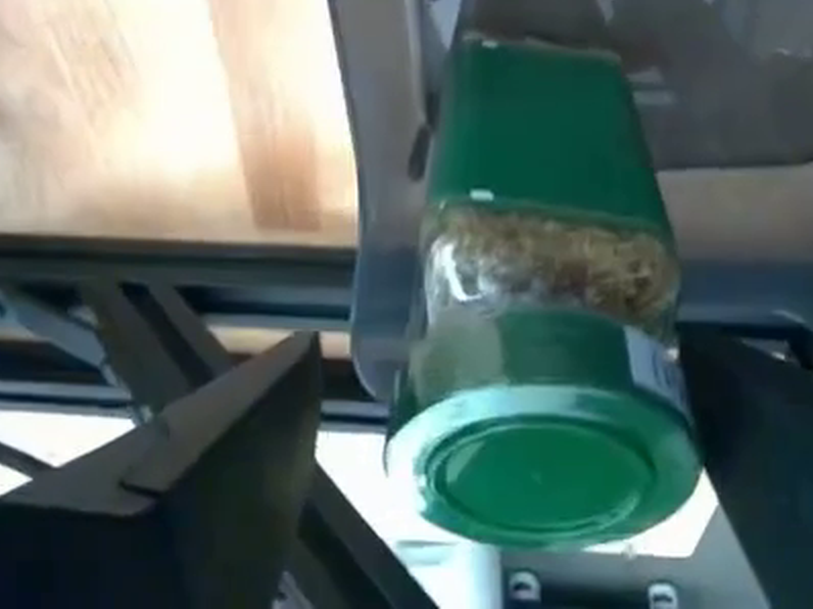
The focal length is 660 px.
width across the green-lidded jar at (x=540, y=452) ... 39 millimeters
the green-lidded jar at (x=540, y=452) depth ... 94 millimeters
